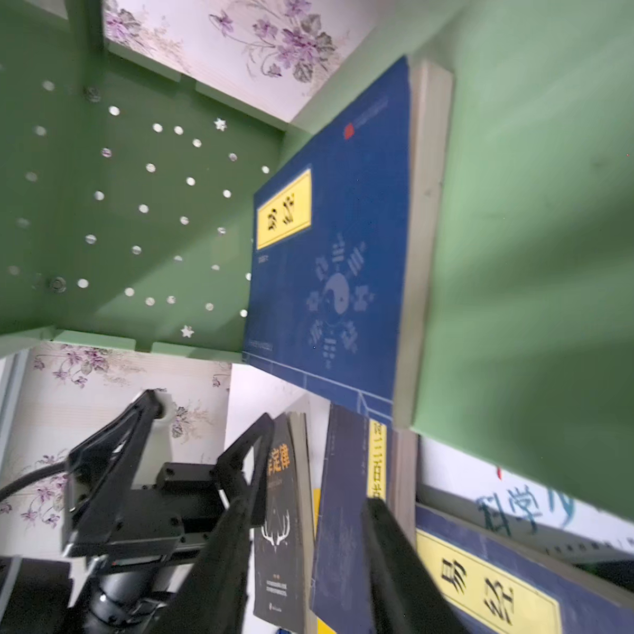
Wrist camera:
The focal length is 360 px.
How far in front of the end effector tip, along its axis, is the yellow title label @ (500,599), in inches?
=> That'd be 1.8 in.
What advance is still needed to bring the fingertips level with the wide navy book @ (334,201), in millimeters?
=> 122 mm forward.
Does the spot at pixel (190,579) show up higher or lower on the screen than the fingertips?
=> In the photo, the spot at pixel (190,579) appears lower than the fingertips.
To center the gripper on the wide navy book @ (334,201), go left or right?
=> Right, as far as I can tell.
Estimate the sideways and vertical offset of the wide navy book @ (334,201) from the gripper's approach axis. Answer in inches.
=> It's 0.8 in to the right and 2.1 in up.
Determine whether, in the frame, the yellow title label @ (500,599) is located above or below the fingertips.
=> The yellow title label @ (500,599) appears below the fingertips in the frame.
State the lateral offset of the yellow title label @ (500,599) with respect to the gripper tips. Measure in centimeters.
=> Approximately 11.2 cm to the right.
